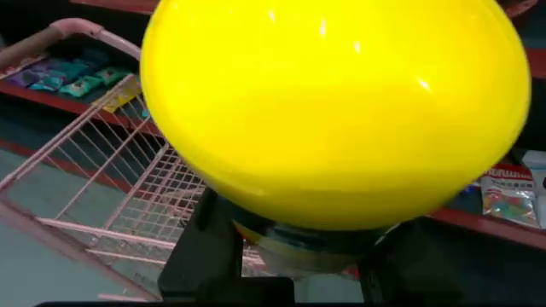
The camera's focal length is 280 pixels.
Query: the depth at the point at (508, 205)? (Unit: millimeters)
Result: 704 millimetres
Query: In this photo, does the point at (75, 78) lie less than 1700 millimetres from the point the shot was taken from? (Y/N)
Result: Y
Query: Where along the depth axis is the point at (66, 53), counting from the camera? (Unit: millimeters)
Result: 1247 millimetres
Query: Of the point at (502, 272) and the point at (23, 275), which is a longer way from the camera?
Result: the point at (23, 275)
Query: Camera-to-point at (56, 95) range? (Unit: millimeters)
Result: 1083 millimetres
